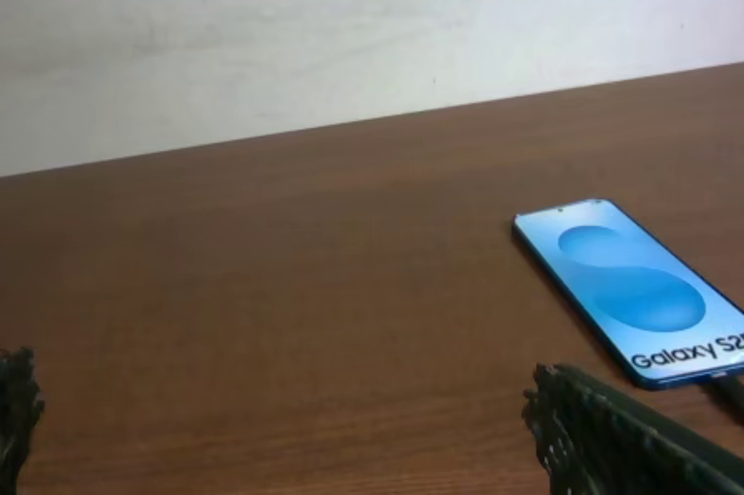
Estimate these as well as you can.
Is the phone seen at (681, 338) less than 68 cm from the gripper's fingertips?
yes
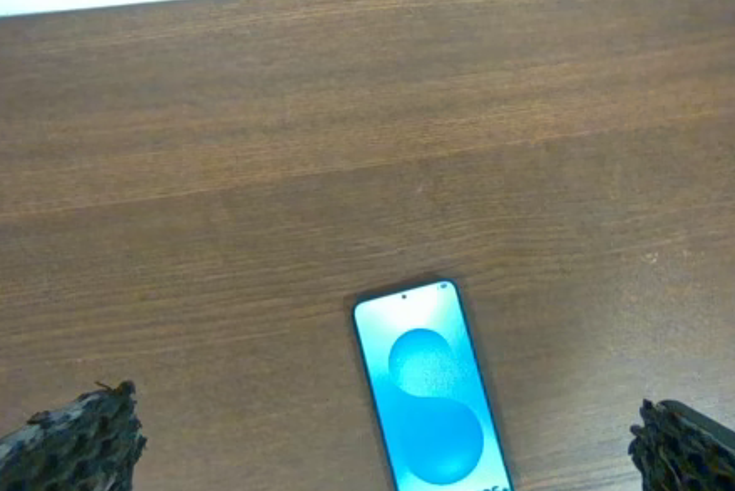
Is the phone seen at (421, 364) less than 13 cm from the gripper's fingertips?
no
